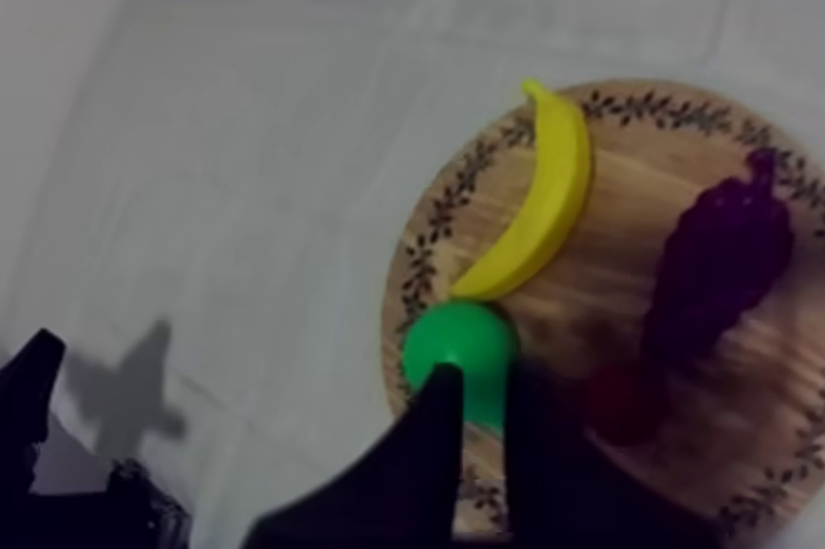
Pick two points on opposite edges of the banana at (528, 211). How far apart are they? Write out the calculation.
Real span ≈ 12.6 cm
Endpoints: (499, 295), (568, 99)
Span in pixels = √((568 − 499)² + (295 − 99)²) = 208 px
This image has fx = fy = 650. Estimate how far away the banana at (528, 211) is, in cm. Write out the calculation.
Depth = focal length × real span / span in pixels = 650 × 12.6 / 208 = 39.4 cm
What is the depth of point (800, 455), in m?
0.323
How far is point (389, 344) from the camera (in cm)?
42.0
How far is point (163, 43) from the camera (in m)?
0.596
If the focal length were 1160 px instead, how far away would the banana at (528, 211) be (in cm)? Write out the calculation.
Depth = focal length × real span / span in pixels = 1160 × 12.6 / 208 = 70.3 cm
